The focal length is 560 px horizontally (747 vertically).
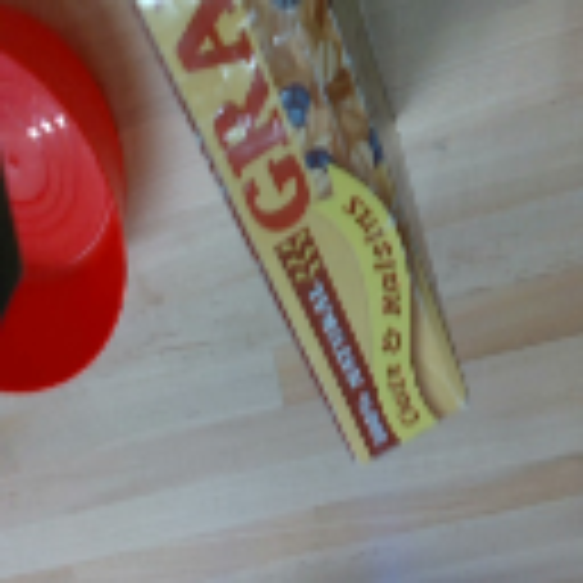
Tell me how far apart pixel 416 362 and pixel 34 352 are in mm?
192

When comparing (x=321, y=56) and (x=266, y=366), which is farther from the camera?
(x=266, y=366)

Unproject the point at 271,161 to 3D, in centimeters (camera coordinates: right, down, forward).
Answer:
(-0.5, -2.1, 12.4)

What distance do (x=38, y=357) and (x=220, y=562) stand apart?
19.6cm

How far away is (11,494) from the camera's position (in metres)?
0.364

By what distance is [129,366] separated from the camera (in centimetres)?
32.0

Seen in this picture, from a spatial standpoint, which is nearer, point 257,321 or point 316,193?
point 316,193

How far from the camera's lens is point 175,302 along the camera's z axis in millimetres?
301

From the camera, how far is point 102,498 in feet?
1.210

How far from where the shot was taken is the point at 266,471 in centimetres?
36.3

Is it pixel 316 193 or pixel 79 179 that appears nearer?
pixel 316 193

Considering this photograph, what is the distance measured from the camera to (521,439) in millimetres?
355

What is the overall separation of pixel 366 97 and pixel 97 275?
0.187 metres

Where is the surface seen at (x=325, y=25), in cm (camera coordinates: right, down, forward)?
(0.6, -3.9, 11.0)

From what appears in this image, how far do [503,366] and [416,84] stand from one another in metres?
0.144

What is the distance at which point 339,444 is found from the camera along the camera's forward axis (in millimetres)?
354

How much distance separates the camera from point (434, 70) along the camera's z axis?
0.813 ft

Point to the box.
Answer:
(330, 207)
